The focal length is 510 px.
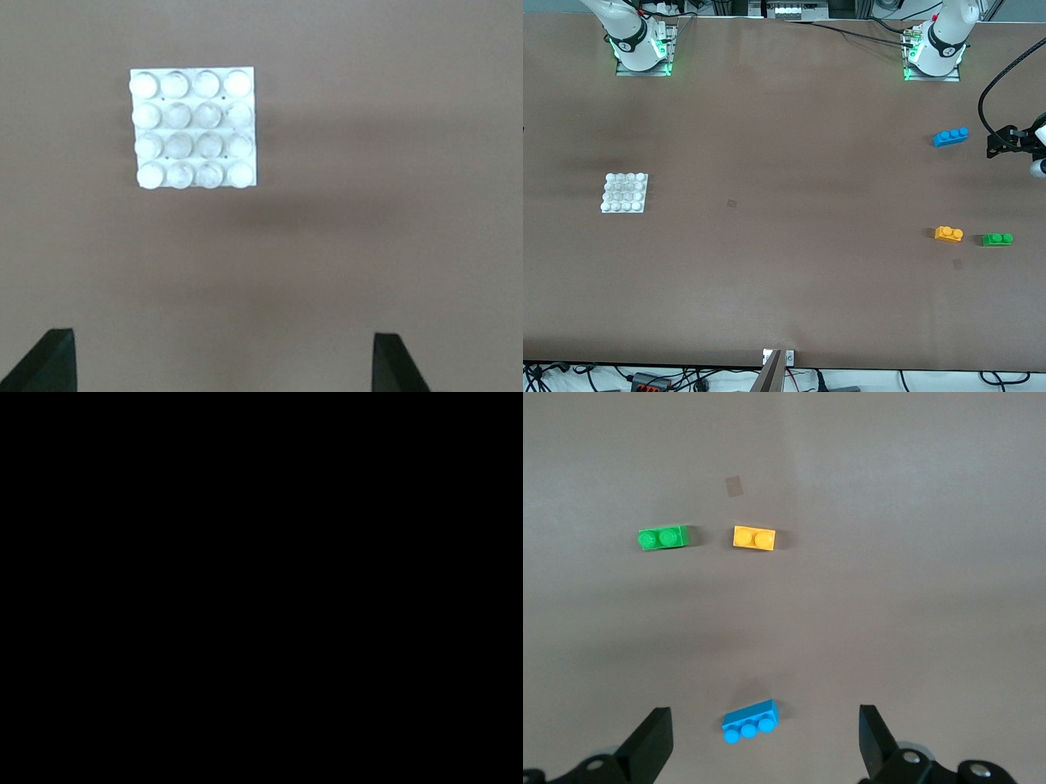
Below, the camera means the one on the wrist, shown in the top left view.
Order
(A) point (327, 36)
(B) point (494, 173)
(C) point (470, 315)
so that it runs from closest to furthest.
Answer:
1. (A) point (327, 36)
2. (B) point (494, 173)
3. (C) point (470, 315)

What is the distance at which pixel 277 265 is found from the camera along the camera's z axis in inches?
22.79

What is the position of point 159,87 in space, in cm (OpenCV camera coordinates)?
(-10.4, -11.1, 51.1)

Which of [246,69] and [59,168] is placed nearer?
[246,69]

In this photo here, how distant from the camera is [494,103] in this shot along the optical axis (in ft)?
1.68

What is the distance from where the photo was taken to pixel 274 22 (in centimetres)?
49.8

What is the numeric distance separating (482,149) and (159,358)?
43.9 cm

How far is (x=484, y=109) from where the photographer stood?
0.51 m

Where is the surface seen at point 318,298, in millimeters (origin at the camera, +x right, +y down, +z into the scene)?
(65, 116, 588)

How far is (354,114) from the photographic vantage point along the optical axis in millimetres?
523

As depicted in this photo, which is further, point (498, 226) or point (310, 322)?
point (310, 322)

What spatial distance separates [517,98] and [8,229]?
22.50 inches

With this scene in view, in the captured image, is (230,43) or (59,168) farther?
(59,168)

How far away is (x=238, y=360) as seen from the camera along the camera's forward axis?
0.62 m

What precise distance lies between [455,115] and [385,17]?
125 mm

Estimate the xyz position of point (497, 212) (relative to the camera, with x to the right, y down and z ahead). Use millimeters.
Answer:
(255, 17, 548)

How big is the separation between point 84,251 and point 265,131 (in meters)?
0.25

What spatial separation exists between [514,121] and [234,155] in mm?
292

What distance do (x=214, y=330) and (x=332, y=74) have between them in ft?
1.07

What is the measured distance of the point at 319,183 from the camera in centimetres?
54.8

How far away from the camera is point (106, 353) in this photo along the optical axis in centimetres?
62.2

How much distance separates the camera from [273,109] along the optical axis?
1.725 feet

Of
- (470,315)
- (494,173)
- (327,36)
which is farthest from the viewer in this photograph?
(470,315)
